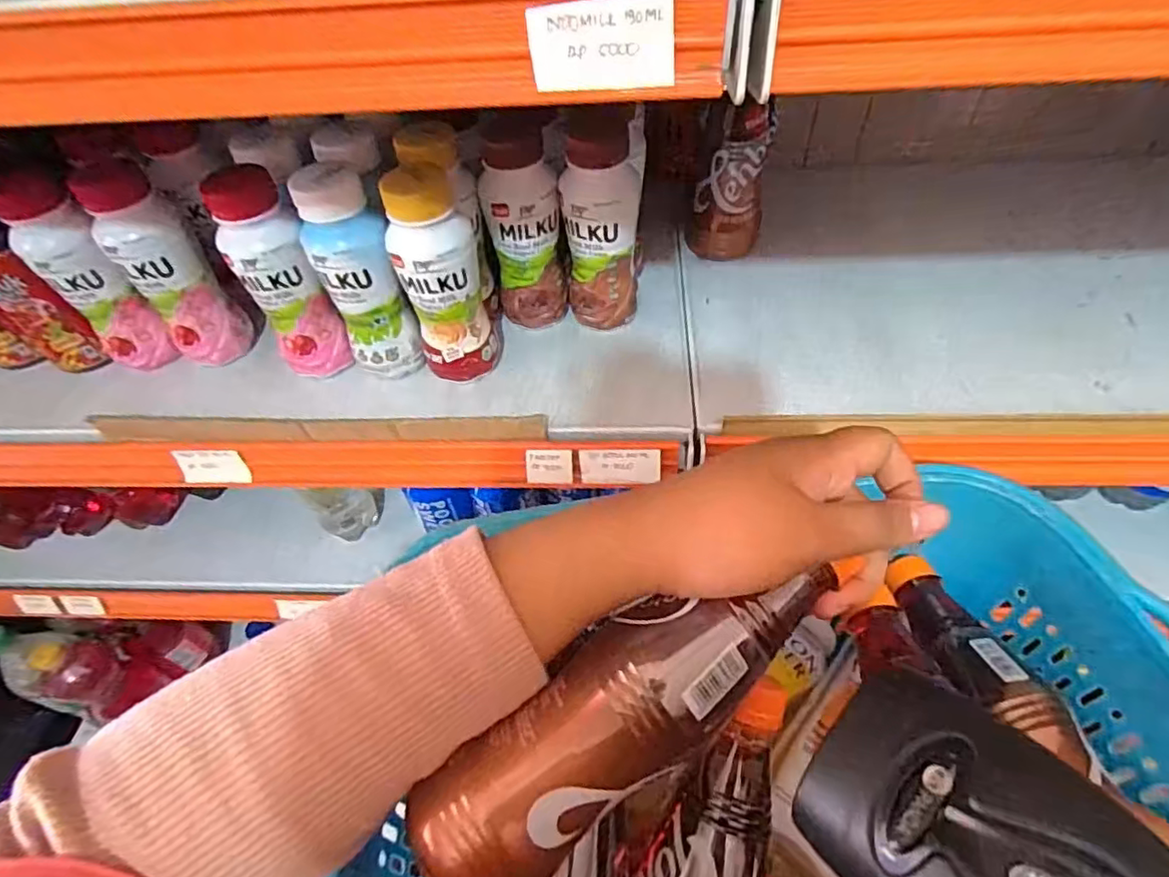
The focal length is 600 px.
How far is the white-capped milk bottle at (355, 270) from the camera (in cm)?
39.2
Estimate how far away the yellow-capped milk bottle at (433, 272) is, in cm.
39.0
